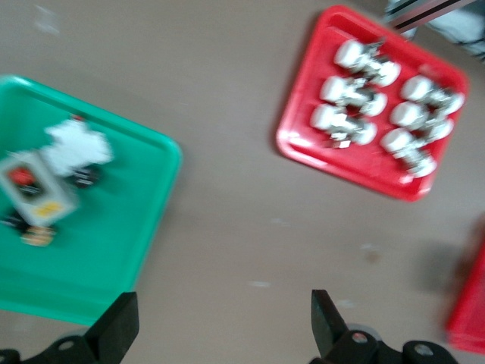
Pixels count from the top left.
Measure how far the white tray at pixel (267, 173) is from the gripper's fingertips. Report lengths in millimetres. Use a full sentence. There isn't a white tray in this view.
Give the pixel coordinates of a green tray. (114, 249)
